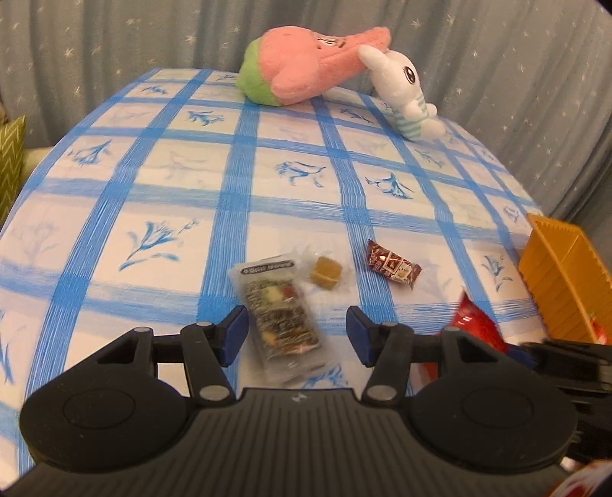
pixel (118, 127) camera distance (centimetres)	30
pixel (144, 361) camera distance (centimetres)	7
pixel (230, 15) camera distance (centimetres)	47
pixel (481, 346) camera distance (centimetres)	7
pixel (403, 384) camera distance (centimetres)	6
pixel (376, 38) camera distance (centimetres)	34
